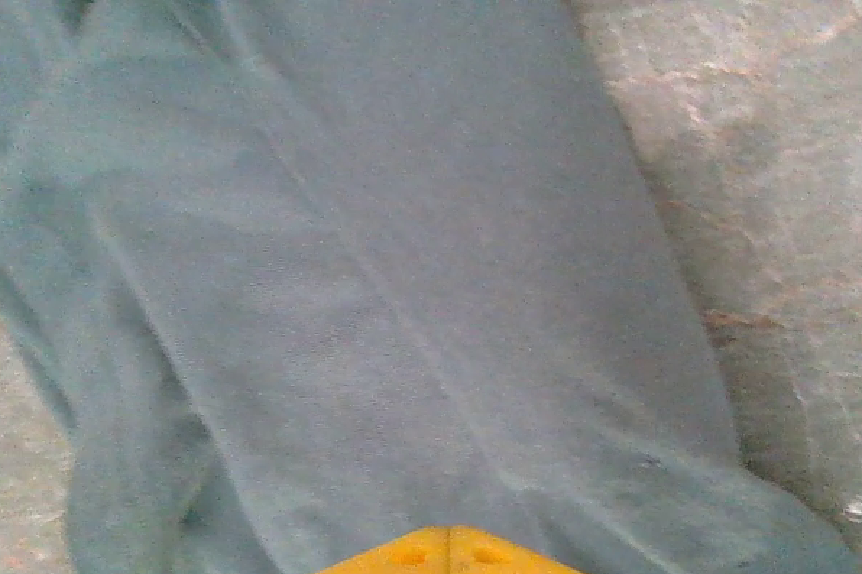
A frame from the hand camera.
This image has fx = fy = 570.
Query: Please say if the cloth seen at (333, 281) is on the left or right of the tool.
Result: With the gripper as reference, the cloth seen at (333, 281) sits to the left.
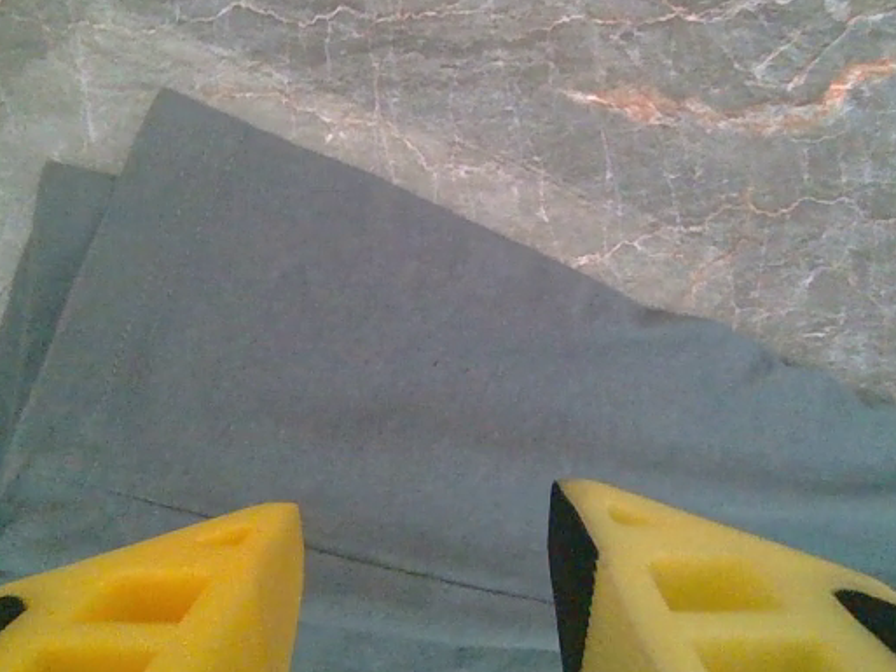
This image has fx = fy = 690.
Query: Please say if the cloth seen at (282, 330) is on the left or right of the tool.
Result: With the gripper as reference, the cloth seen at (282, 330) sits to the left.
